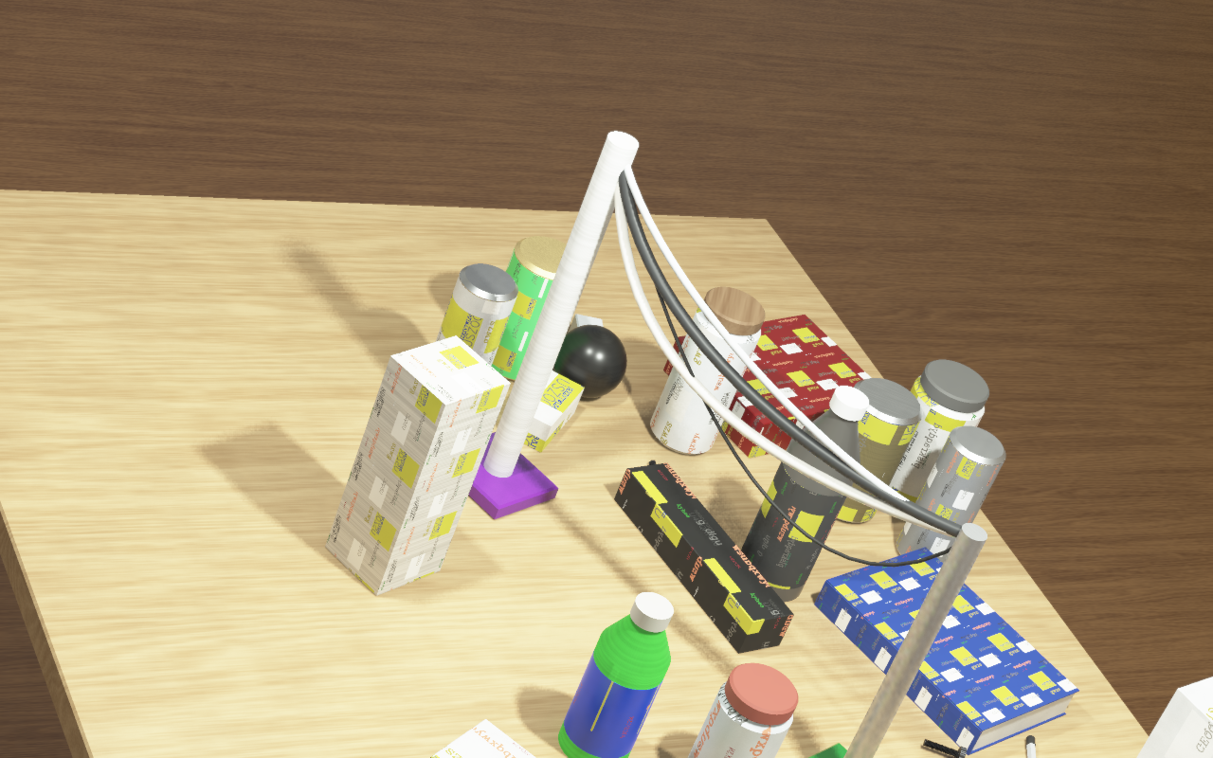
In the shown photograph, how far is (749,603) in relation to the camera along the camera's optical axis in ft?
7.274

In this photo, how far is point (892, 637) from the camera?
225.7 centimetres

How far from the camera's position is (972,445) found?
7.672 ft

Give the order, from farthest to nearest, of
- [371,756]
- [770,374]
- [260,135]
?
[260,135], [770,374], [371,756]

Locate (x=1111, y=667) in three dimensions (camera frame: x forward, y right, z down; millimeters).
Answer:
(3645, 685, 392)

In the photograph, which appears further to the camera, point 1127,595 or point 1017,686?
point 1127,595

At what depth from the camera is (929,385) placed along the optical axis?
2406 mm

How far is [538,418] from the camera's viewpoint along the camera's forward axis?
2.344 m

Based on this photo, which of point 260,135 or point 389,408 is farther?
point 260,135

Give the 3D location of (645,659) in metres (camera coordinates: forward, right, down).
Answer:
(1.991, 0.029, 0.208)

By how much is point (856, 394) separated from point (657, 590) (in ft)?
0.772

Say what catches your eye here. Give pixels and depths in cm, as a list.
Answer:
- jar [678,402]: 239.8 cm

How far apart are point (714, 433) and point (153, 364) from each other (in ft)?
1.658

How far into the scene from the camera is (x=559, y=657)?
84.32 inches

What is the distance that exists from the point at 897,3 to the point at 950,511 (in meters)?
2.980

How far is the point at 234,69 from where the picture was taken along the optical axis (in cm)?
417.7

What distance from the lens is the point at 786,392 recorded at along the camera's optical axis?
97.97 inches

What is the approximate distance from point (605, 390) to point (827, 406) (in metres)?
0.218
